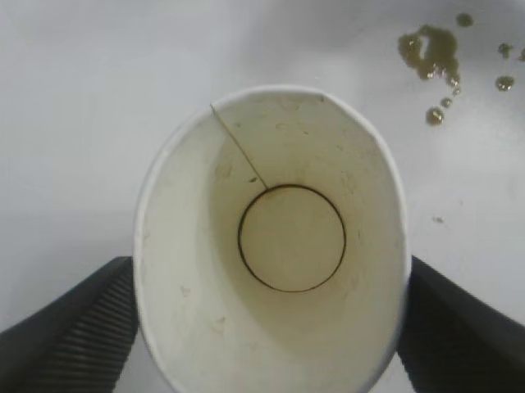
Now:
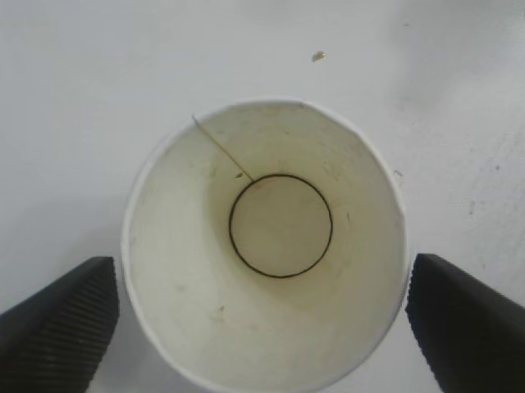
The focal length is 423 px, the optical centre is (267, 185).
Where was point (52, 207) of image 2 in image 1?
out of view
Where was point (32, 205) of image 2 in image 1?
out of view
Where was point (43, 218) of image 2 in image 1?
out of view
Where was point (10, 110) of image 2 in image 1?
out of view
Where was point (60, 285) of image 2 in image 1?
on the gripper
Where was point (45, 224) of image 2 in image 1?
out of view
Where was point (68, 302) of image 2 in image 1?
on the gripper
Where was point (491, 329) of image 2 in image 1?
on the gripper
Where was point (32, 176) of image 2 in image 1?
out of view
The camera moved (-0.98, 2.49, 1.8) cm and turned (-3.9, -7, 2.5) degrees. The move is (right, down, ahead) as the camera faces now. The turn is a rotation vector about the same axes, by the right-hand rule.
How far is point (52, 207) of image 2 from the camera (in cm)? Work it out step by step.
In image 1: out of view, so can't triangulate
Estimated depth ≈ 26.8 cm
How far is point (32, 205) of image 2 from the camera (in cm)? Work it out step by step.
In image 1: out of view, so can't triangulate
Estimated depth ≈ 27.0 cm
